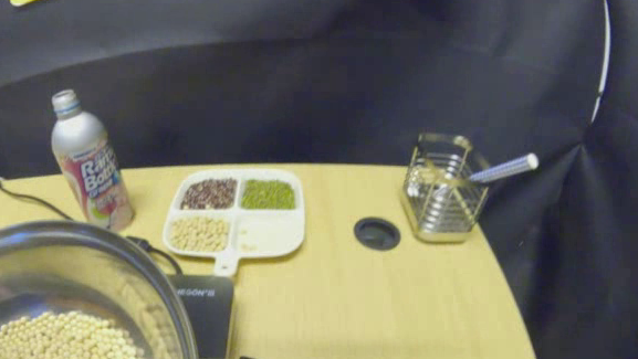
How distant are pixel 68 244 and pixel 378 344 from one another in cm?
26.0

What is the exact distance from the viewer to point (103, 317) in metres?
0.205

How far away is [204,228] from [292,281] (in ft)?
0.401

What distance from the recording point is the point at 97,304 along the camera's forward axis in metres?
0.205

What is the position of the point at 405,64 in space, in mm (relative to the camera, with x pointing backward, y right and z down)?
(-536, 144, -212)

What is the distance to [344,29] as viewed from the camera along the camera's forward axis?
499 mm

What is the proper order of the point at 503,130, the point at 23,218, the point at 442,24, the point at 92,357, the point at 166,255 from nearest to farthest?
the point at 92,357 → the point at 166,255 → the point at 23,218 → the point at 442,24 → the point at 503,130

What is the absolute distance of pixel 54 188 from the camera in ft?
1.497

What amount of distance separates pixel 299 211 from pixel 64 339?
281 mm

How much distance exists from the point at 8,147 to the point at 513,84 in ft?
3.113

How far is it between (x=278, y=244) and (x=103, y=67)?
43.4cm

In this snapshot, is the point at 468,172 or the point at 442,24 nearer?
the point at 468,172

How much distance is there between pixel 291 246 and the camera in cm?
35.0

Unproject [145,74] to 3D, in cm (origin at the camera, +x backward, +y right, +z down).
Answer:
(-50.1, -26.0, -20.3)

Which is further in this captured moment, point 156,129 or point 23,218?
point 156,129

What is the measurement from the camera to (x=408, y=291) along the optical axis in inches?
12.64

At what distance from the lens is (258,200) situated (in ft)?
1.370

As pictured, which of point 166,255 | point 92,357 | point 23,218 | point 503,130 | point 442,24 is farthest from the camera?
point 503,130

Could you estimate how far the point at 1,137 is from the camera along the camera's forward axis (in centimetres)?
49.7

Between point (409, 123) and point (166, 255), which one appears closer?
point (166, 255)

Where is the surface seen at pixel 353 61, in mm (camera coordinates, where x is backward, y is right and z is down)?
(-532, 61, -211)

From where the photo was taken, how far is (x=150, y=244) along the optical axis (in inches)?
13.98

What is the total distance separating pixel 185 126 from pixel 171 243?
0.962 ft
